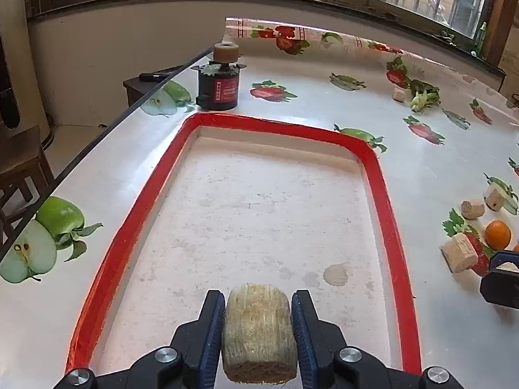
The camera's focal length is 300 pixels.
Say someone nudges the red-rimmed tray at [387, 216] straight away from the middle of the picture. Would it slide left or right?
Right.

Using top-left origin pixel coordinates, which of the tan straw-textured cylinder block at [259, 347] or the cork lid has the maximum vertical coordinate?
The tan straw-textured cylinder block.

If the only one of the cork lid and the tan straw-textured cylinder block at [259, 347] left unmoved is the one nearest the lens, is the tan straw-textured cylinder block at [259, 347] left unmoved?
Yes.

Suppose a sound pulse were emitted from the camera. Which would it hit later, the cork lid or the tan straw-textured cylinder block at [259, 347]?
The cork lid.

